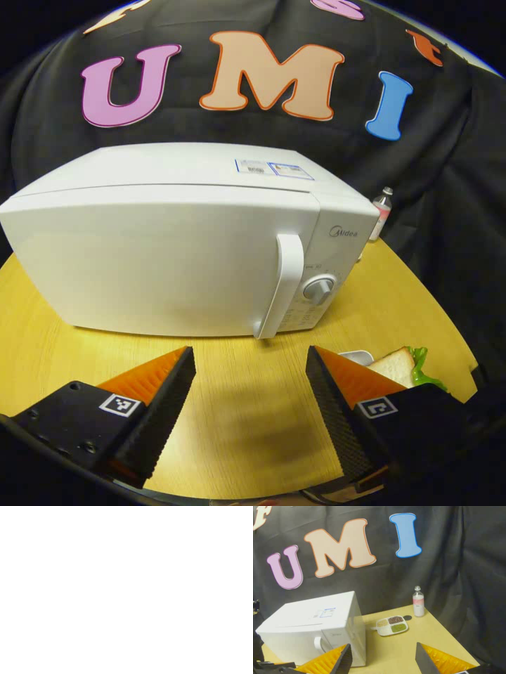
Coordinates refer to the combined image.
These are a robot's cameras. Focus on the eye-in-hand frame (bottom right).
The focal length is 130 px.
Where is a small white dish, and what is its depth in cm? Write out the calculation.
Location: (391, 625)
Endpoints: (373, 629), (406, 622)
Apparent span = √((406 - 373)² + (629 - 622)²) = 34 px
Real span ≈ 17.8 cm
Depth = focal length · real span / apparent span = 130 · 17.8 / 34 = 68.1 cm
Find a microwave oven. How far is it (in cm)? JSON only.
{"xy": [314, 627], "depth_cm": 34.1}
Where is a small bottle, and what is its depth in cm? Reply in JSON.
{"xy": [419, 601], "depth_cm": 66.4}
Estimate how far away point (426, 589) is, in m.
0.812
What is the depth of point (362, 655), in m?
0.424
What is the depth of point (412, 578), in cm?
77.3
